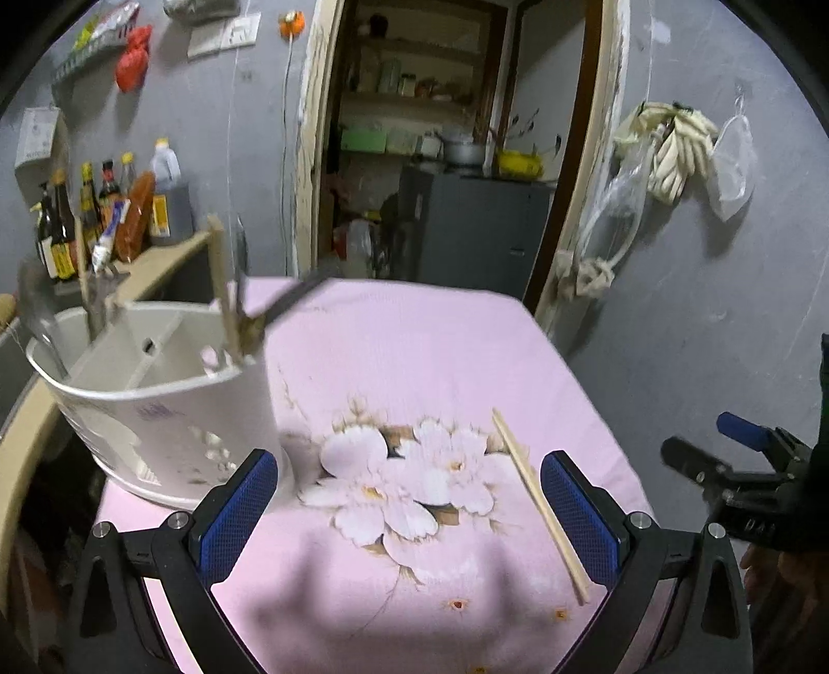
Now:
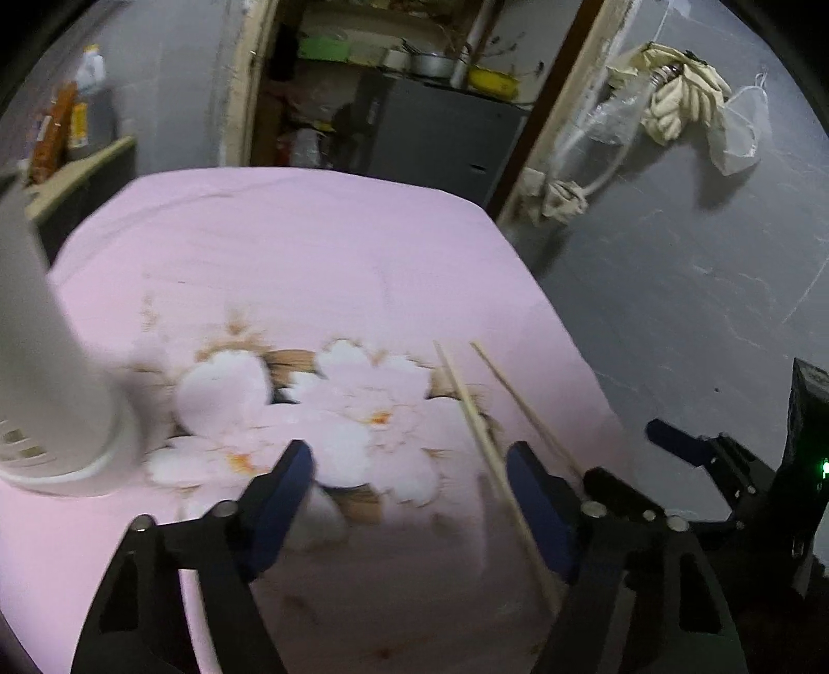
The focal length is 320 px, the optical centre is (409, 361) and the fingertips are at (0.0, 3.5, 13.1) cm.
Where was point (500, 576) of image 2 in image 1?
[537, 559]
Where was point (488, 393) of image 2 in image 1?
[528, 448]
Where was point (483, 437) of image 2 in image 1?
[525, 475]
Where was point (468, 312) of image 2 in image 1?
[513, 394]
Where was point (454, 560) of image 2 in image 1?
[504, 547]
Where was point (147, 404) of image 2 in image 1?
[300, 458]
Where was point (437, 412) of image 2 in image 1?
[492, 462]
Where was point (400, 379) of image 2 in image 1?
[467, 443]
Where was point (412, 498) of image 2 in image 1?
[477, 511]
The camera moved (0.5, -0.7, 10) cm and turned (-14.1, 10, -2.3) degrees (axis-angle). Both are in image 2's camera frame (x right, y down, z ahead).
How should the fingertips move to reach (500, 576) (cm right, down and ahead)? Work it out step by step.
In image 1: (537, 559)
Lens distortion: too large to triangulate
Depth by eye: about 11.8 cm
Right of the camera: about 4.2 cm
Down from the camera: about 9.9 cm
From the fingertips = (right, down, depth) - fingertips = (4.2, 9.9, 11.8) - (0.0, 3.5, 13.1) = (4.2, 6.4, -1.3) cm
Between the fingers? no
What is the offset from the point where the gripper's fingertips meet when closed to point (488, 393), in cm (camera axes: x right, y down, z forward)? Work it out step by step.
In image 1: (528, 448)
Lens distortion: too large to triangulate
Depth by eye: about 19.2 cm
Right of the camera: about 4.9 cm
Down from the camera: about 2.0 cm
From the fingertips = (right, down, depth) - fingertips = (4.9, 2.0, 19.2) - (0.0, 3.5, 13.1) = (4.9, -1.5, 6.1) cm
Between the fingers? no
